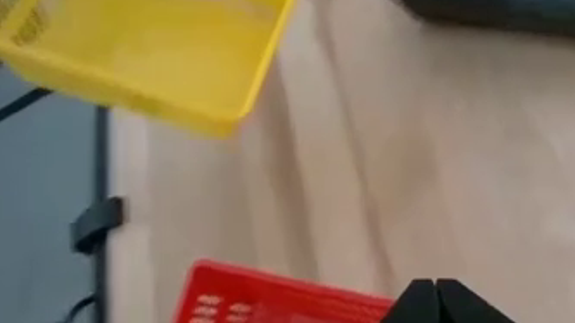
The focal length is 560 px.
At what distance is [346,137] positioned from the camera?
1.288 ft

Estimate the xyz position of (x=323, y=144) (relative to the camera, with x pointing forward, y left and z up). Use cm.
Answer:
(40.1, -2.7, 1.2)

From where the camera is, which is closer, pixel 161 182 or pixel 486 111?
pixel 486 111

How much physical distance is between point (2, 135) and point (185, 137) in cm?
217.4

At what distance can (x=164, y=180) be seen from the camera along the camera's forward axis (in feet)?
1.558

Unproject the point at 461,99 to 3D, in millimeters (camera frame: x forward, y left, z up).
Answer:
(354, -113, 40)

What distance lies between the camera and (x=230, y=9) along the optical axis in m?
0.362

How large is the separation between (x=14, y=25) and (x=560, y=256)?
31.8 centimetres

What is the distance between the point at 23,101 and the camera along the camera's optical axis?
244.4 cm

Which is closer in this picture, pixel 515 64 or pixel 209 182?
pixel 515 64

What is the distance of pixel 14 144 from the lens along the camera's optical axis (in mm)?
2332

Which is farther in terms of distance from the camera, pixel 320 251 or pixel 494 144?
pixel 320 251

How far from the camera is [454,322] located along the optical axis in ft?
0.265

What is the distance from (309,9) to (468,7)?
156 millimetres

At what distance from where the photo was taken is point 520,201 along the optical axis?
1.003 ft

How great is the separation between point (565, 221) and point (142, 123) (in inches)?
14.48

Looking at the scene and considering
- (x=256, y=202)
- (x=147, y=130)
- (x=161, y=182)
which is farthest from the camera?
(x=147, y=130)

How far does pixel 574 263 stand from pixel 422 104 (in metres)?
0.145

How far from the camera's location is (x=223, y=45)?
351 millimetres

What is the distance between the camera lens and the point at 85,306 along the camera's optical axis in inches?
17.99

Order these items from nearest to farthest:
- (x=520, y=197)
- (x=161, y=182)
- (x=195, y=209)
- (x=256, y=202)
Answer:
(x=520, y=197) < (x=256, y=202) < (x=195, y=209) < (x=161, y=182)

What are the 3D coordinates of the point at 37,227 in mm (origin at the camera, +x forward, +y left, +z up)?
(2034, 833, -227)

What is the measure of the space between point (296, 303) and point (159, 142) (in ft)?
0.737
